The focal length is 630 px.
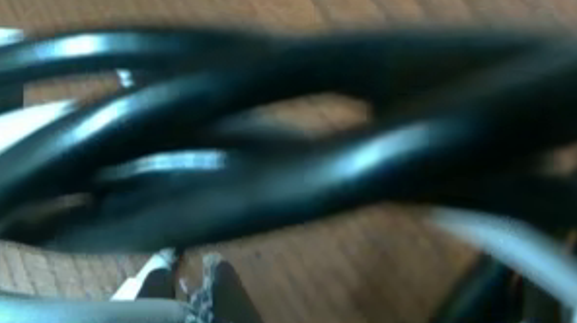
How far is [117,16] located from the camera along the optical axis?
187 millimetres

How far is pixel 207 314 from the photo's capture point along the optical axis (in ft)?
0.260

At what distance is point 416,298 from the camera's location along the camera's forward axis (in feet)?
0.499

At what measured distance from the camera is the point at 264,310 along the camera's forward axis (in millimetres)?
151

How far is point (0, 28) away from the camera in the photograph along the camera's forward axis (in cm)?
18.8

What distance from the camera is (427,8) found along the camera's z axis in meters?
0.182
